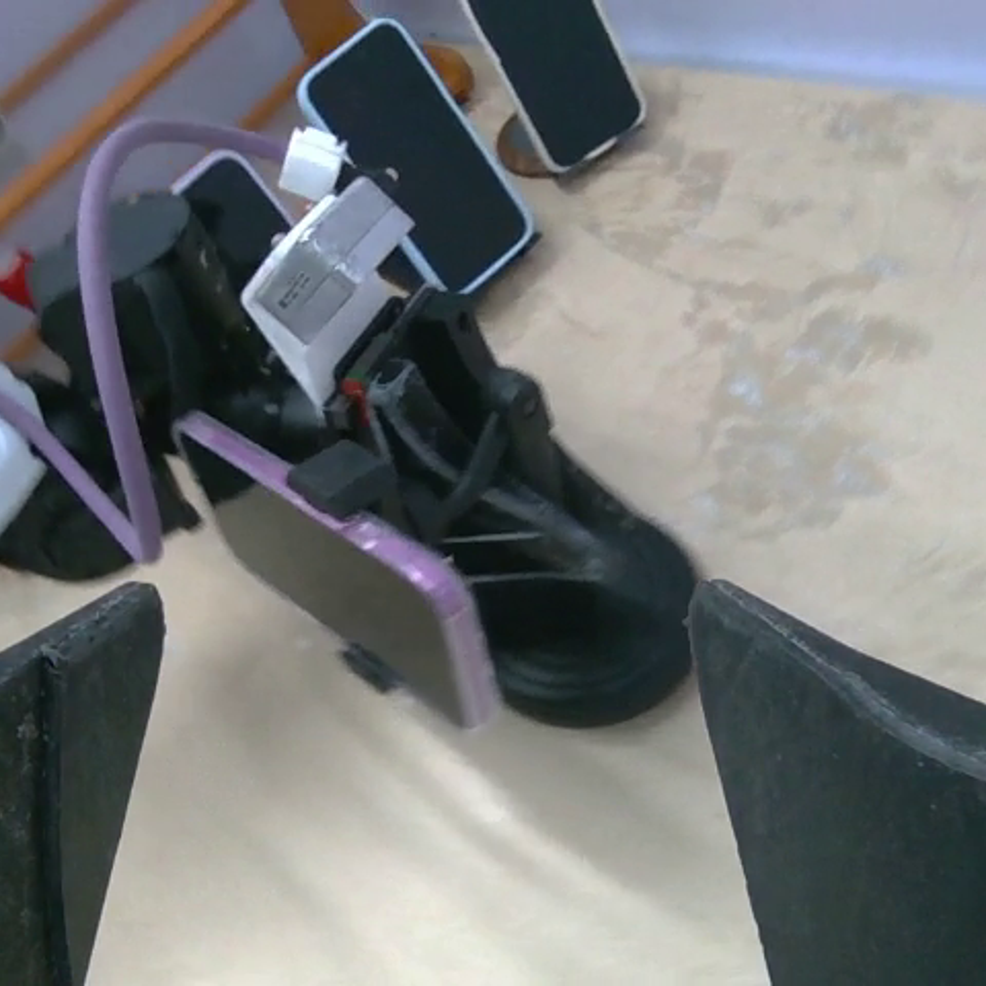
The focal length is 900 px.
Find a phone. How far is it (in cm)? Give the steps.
Pixel: (372, 97)
Endpoints: (339, 49), (501, 272)
Size in pixels = √((501 - 339)² + (272 - 49)²) = 276 px
Real size ≈ 15.3 cm
Distance from the camera = focal length · real size / size in pixels = 900 · 15.3 / 276 = 49.9 cm
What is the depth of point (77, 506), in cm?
35.0
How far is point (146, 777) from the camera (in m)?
0.462
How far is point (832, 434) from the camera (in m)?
0.429
